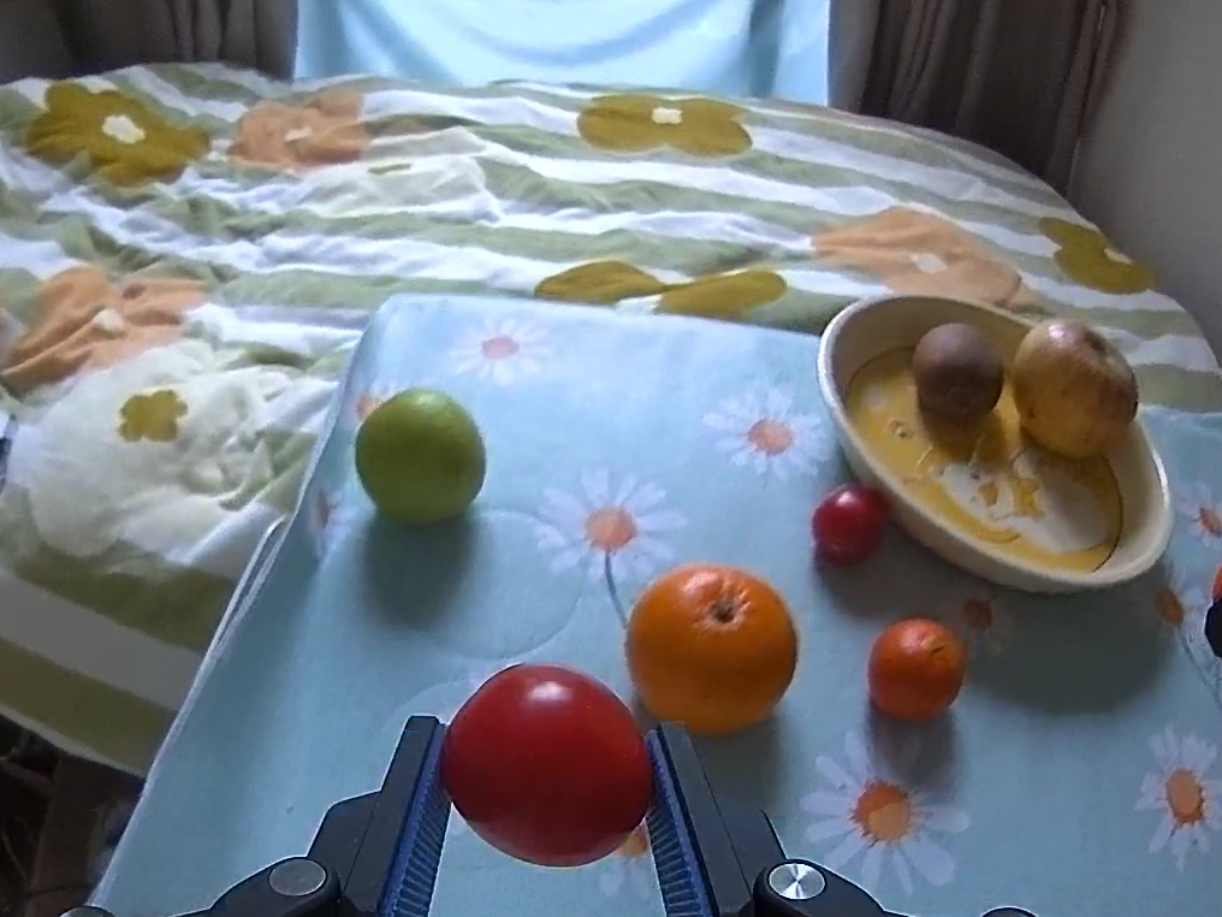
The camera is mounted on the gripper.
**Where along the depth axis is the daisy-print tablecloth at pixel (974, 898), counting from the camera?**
about 204 millimetres

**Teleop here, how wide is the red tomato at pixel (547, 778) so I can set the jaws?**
about 31 millimetres

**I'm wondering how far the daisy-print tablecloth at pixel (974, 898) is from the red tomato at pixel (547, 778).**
about 201 millimetres

